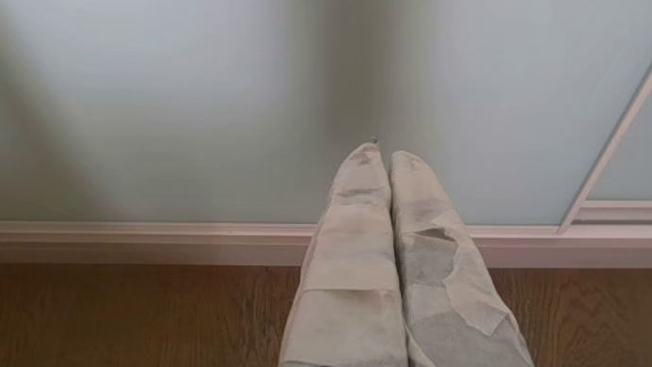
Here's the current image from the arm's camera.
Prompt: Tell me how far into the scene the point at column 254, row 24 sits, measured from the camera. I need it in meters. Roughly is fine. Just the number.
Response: 0.54

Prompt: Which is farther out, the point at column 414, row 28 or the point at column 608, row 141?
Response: point at column 608, row 141

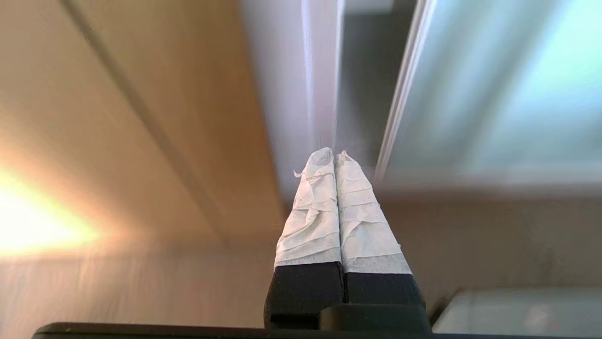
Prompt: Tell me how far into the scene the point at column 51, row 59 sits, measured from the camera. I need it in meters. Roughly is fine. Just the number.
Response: 0.34

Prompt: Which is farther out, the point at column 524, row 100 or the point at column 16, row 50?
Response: point at column 524, row 100

